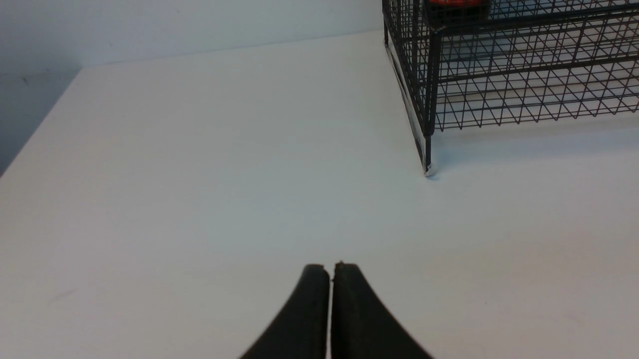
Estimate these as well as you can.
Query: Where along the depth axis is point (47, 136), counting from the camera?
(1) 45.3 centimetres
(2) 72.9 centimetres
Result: 1
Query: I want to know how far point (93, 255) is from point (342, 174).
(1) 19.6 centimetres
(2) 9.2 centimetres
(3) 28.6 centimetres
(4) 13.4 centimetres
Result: 1
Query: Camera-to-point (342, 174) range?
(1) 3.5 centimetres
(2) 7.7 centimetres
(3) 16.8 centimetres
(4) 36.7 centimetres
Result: 4
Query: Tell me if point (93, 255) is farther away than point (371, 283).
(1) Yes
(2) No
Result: 1
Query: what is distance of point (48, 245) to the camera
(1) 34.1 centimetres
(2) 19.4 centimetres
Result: 1
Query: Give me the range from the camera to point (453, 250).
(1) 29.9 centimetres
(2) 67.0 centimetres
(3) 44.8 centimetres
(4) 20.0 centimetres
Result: 1
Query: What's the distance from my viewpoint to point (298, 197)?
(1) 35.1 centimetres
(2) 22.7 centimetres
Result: 1
